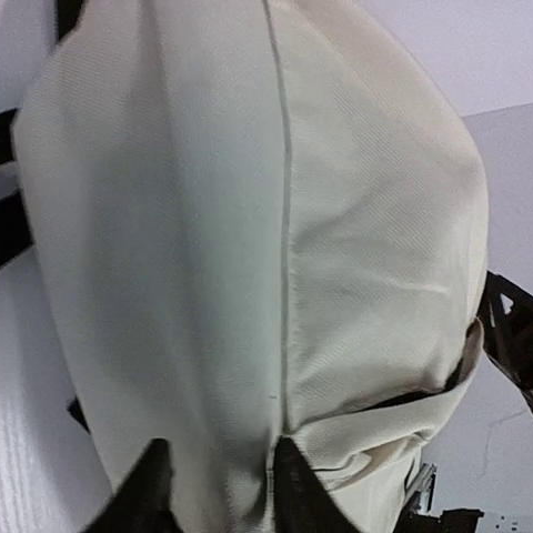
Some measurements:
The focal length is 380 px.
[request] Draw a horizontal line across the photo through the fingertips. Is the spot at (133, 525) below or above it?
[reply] Below.
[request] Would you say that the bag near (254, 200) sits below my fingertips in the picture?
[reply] No.
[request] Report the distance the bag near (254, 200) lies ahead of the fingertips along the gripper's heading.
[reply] Approx. 4.2 centimetres.
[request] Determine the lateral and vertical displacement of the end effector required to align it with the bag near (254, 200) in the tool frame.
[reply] Right by 0.7 centimetres, then up by 5.6 centimetres.
